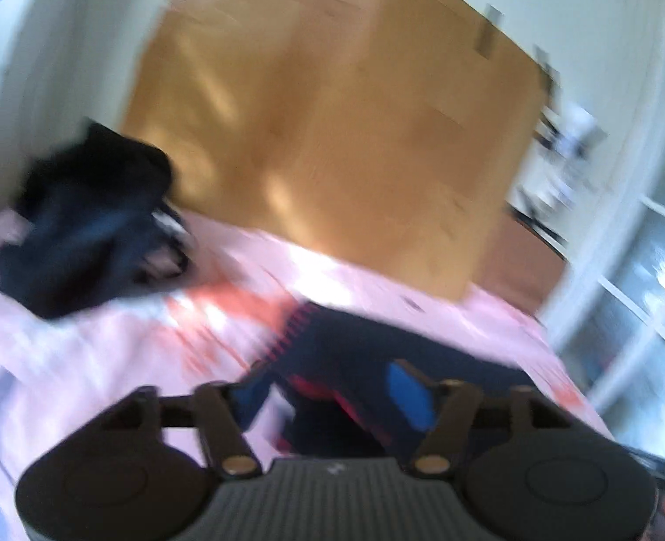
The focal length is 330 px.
Checking the spot at pixel x=174, y=220 against the spot at pixel x=207, y=432, the one with less depth is the spot at pixel x=207, y=432.
The distance between the lens and the spot at pixel x=180, y=306 is 12.6 in.
In camera coordinates, the spot at pixel x=418, y=160 has a depth of 22.1 in.
